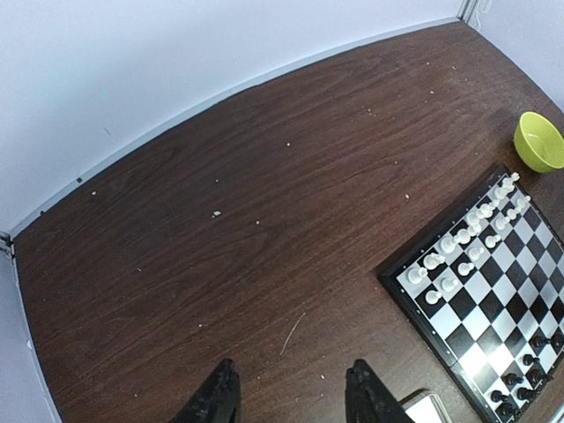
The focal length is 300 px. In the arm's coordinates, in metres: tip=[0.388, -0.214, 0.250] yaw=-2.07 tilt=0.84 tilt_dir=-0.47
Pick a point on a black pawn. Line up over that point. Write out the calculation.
Black pawn: at (498, 397)
Spot straight below the gripper: (299, 352)
Gap right in the image ≈ 0.243 m
Gap up in the image ≈ -0.082 m
Image right, in the arm's axes = (cos(yaw), sin(yaw)) = (cos(-2.07), sin(-2.07)) = (-0.479, -0.878)
Image up, in the arm's axes = (-sin(yaw), cos(yaw)) = (0.878, -0.479)
Move = gap right × image right + gap up × image up = 0.243 × (-0.479, -0.878) + (-0.082) × (0.878, -0.479) = (-0.188, -0.174) m
Target = tip + move = (0.388, -0.214) + (-0.188, -0.174) = (0.200, -0.388) m
Length of the move = √((-0.188)² + (-0.174)²) = 0.256 m
Lined up already (within 0.02 m)? 0.256 ≥ 0.02, so no
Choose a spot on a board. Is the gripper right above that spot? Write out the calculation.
Board: at (480, 328)
Spot straight below the gripper: (299, 352)
Gap right in the image ≈ 0.222 m
Gap up in the image ≈ 0.011 m
Image right, in the arm's axes = (cos(yaw), sin(yaw)) = (cos(-2.07), sin(-2.07)) = (-0.479, -0.878)
Image up, in the arm's axes = (-sin(yaw), cos(yaw)) = (0.878, -0.479)
Move = gap right × image right + gap up × image up = 0.222 × (-0.479, -0.878) + 0.011 × (0.878, -0.479) = (-0.097, -0.200) m
Target = tip + move = (0.388, -0.214) + (-0.097, -0.200) = (0.291, -0.414) m
Length of the move = √((-0.097)² + (-0.200)²) = 0.222 m
Lined up (within 0.02 m)? 0.222 ≥ 0.02, so no
